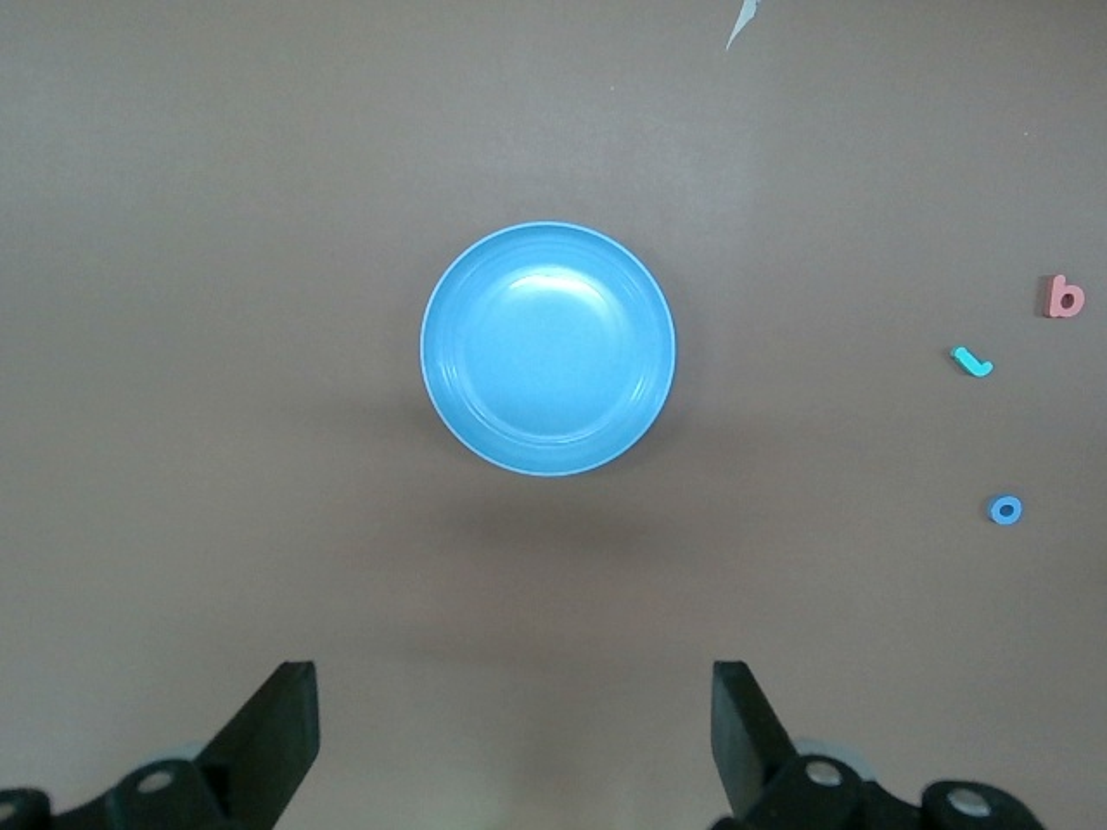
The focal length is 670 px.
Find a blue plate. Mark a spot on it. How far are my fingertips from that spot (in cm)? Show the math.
Where the fingertips would meet: pixel (516, 675), depth ≈ 16.4 cm
Blue plate: pixel (547, 324), depth ≈ 53.2 cm
Forward = object depth - fingertip depth = 53.2 - 16.4 = 36.8 cm
Right of the fingertips ≈ 0.1 cm
Down from the fingertips ≈ -14.0 cm
Straight-line distance = √(forward² + right² + down²) = √(36.8² + 0.1² + (-14.0)²) = 39.4 cm
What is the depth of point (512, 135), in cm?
51.0
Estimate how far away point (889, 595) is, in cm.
57.6
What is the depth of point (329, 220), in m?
0.528
